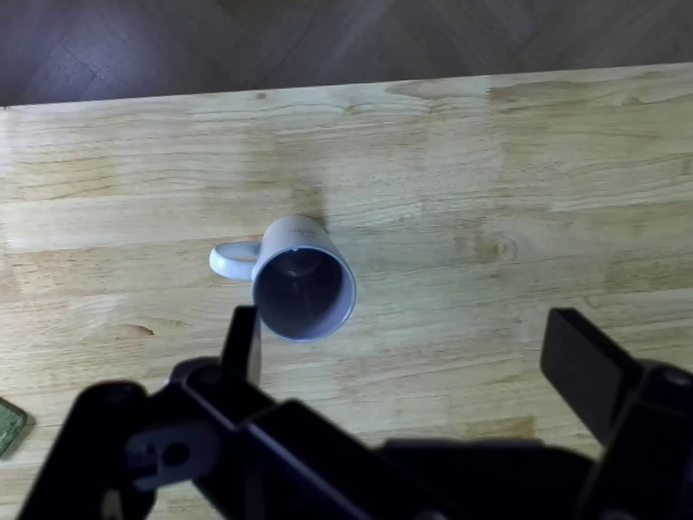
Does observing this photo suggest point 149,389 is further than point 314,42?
No

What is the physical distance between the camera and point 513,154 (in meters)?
0.55

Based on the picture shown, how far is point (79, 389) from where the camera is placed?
1.837 feet

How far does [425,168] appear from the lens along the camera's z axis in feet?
1.76

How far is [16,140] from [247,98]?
0.710 ft

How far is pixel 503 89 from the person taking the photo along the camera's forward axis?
20.62 inches

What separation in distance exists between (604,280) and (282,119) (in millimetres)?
395

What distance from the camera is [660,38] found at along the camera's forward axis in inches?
55.88

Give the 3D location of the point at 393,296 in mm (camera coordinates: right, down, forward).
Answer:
(49, 40, 578)

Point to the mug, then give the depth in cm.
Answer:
(304, 289), 52.2 cm

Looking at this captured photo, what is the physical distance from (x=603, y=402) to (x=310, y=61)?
1.29 metres

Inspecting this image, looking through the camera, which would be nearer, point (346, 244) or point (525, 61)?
point (346, 244)

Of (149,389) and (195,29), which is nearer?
(149,389)

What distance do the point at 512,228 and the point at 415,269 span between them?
0.11 meters

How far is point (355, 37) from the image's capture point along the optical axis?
4.278 feet

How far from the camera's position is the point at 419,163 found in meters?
0.53

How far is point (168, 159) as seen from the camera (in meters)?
0.49

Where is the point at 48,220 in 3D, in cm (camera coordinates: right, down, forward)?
(-29.0, -3.8, 49.6)
